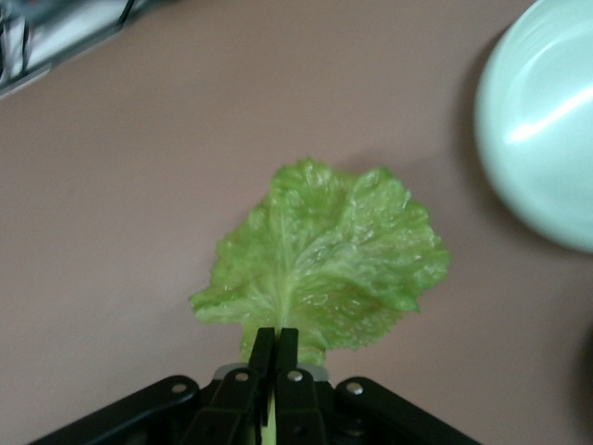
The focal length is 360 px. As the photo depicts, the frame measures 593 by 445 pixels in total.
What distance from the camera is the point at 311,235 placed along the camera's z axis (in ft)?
0.59

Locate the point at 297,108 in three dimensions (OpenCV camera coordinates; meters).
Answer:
(-0.001, -0.096, 0.292)

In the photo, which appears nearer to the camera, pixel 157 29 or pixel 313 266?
pixel 313 266

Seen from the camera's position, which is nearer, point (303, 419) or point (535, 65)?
point (303, 419)

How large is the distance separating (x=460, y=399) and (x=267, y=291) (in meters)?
0.21

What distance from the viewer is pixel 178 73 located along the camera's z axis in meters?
0.30

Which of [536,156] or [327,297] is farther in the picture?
[536,156]

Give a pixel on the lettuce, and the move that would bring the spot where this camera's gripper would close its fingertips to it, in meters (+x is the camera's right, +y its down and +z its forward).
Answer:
[324, 262], offset (0.023, -0.044, 0.013)

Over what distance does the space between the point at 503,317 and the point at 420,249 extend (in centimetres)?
15.4

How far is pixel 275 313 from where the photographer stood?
17.1cm

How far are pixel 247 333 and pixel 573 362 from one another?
0.27m

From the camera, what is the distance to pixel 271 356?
140 mm

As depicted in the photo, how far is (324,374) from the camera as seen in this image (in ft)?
0.46

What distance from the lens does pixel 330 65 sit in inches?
11.37

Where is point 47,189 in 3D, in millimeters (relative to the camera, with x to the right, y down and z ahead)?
(-221, -32, 313)

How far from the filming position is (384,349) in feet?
0.96

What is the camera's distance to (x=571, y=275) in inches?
10.97

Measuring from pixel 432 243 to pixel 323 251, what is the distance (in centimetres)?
5.7
